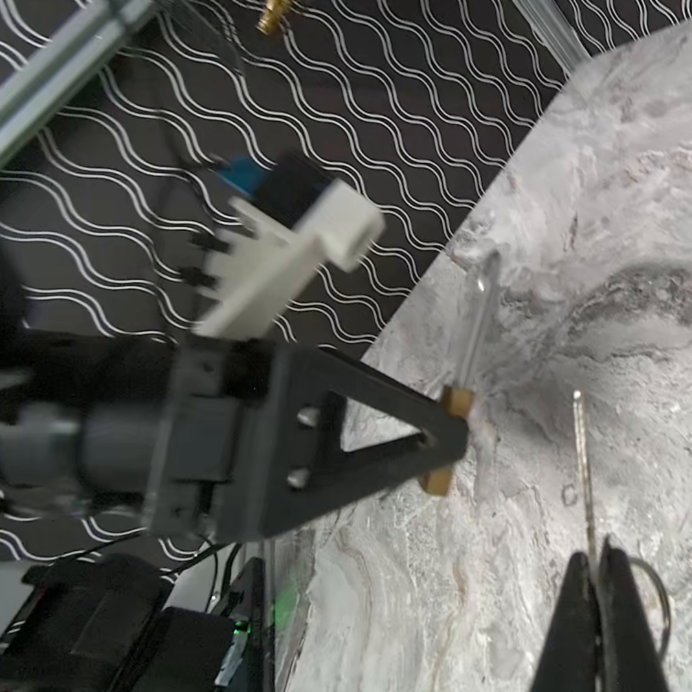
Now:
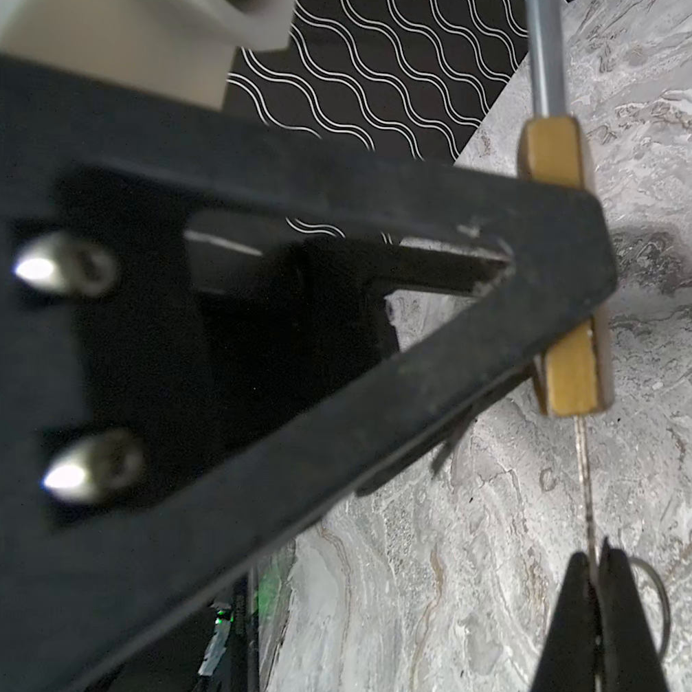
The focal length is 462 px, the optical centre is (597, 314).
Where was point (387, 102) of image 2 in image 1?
[420, 142]
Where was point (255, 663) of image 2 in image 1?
[271, 675]
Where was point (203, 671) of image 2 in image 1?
[219, 681]
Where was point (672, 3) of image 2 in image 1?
[690, 62]
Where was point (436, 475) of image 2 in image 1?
[458, 492]
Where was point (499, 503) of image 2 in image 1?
[522, 517]
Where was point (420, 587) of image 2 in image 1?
[441, 598]
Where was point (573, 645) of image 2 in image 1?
on the gripper
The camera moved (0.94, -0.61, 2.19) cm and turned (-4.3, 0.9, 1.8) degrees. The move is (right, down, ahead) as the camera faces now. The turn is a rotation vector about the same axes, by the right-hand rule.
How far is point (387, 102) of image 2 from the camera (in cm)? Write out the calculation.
In image 1: (420, 142)
Lens distortion: small, but non-square pixels can throw off triangulation
Estimated depth ≈ 63.3 cm
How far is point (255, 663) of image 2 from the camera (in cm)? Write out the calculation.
In image 1: (271, 675)
Lens distortion: small, but non-square pixels can throw off triangulation
Estimated depth ≈ 35.0 cm
